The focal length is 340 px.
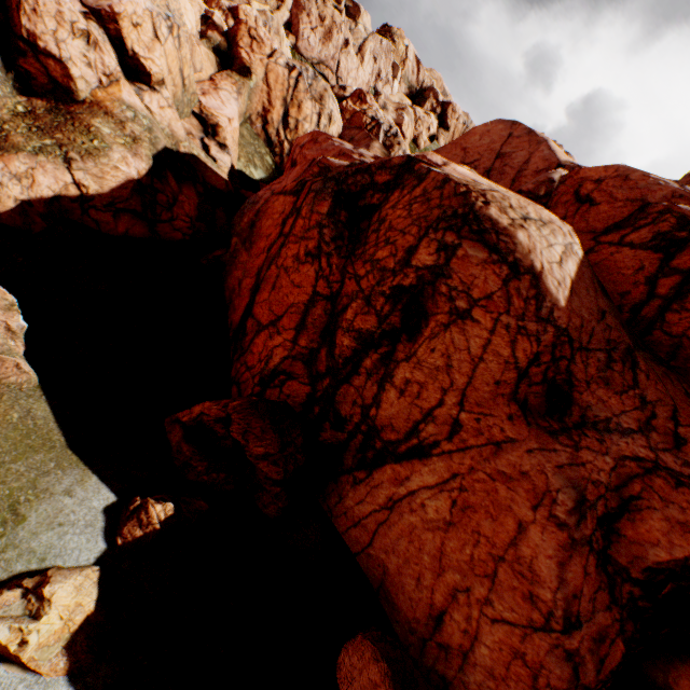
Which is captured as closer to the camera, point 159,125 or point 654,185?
point 654,185

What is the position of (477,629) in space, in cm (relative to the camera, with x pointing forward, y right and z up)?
(984, 377, -811)

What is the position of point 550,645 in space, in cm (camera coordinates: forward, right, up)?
(912, 543, -794)

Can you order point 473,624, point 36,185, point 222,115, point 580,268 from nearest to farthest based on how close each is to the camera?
point 473,624, point 580,268, point 36,185, point 222,115

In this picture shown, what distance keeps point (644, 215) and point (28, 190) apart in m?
26.4

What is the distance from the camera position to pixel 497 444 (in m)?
10.9

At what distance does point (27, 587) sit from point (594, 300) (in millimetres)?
16576

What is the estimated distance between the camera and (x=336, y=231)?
43.1 ft

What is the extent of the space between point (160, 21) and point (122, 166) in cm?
865

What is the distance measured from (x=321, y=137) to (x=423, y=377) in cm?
1408

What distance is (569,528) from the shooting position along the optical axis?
9875mm

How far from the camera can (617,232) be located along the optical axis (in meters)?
16.3

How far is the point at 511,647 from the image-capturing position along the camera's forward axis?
370 inches

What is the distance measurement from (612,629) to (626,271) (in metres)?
13.5

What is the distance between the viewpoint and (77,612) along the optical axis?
7.31 metres

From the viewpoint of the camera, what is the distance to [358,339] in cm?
1157

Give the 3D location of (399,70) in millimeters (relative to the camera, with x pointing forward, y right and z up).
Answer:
(54844, 8655, 43618)

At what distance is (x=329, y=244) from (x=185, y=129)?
56.7ft

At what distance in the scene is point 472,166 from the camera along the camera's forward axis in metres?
35.0

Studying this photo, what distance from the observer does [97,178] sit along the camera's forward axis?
15.2 metres

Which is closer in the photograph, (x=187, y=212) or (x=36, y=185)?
(x=36, y=185)

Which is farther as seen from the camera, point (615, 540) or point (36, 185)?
point (36, 185)

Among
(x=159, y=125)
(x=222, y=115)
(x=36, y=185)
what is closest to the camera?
(x=36, y=185)
